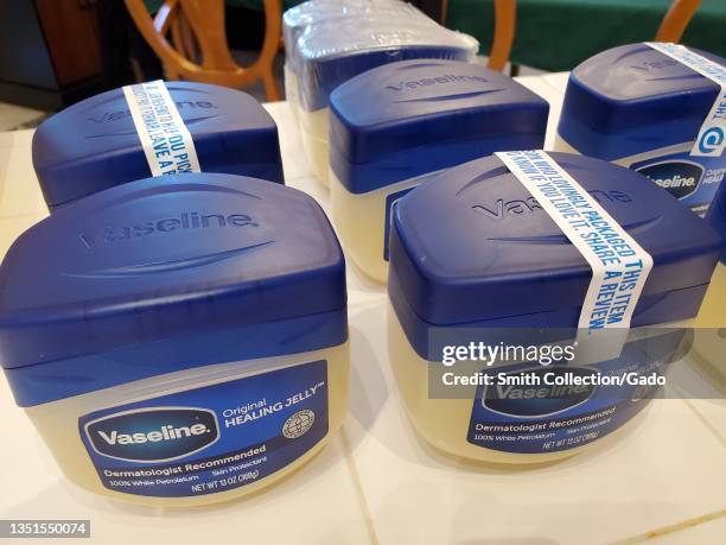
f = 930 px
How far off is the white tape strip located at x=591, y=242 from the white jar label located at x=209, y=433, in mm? 139
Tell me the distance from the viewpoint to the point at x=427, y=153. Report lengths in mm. 388
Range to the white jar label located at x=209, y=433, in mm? 304
